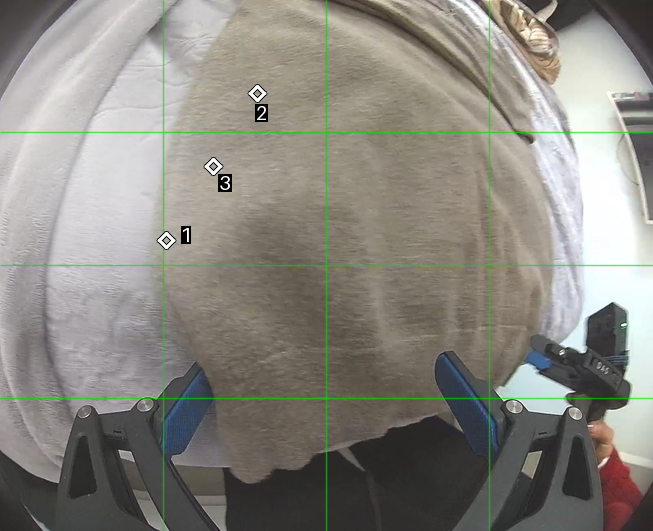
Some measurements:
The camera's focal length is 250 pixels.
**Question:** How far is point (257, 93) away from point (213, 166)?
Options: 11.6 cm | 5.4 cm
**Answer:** 5.4 cm

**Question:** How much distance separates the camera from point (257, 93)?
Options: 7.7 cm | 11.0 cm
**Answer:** 11.0 cm

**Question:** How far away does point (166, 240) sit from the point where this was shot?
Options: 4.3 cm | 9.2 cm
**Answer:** 9.2 cm

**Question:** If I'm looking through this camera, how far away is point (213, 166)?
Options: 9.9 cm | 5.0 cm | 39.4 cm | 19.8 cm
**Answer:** 9.9 cm

